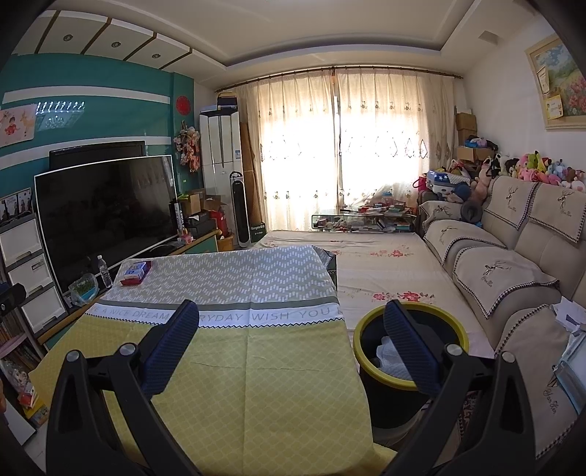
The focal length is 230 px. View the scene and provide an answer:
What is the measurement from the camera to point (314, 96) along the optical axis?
8.125 feet

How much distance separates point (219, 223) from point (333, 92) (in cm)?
217.2

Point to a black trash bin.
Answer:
(390,400)

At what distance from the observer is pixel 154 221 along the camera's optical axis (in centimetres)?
184.8

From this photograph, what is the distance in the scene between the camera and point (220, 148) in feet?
8.249

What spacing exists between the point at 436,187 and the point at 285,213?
1.951m

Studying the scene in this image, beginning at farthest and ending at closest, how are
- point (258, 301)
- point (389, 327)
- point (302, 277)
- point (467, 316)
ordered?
point (467, 316), point (302, 277), point (258, 301), point (389, 327)

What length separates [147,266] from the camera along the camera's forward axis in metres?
0.578

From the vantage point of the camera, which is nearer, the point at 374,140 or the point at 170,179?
the point at 170,179

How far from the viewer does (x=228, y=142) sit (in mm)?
2534

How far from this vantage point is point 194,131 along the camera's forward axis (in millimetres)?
2295

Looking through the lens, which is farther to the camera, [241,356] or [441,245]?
[441,245]

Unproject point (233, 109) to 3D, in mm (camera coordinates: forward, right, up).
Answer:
(2418, -715, 1628)

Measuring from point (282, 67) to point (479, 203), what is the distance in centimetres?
277.8

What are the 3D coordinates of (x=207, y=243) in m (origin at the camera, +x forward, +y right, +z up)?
(2.225, -0.860, -0.038)

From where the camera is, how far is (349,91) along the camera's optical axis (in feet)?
7.667

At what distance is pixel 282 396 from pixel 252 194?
2.868 m

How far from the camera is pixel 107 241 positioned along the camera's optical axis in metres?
1.346
